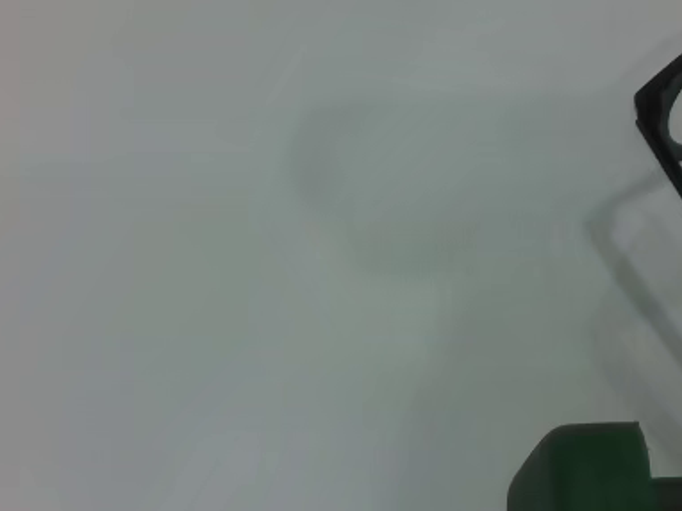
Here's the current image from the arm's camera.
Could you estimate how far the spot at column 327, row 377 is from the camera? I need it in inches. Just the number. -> 11.9
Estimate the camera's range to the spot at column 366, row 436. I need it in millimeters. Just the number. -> 291
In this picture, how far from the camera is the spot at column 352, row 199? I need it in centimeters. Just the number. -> 32.2
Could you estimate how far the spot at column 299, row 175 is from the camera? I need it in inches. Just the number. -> 13.0
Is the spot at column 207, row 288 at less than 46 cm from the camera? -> Yes.
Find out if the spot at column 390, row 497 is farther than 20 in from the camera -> No.
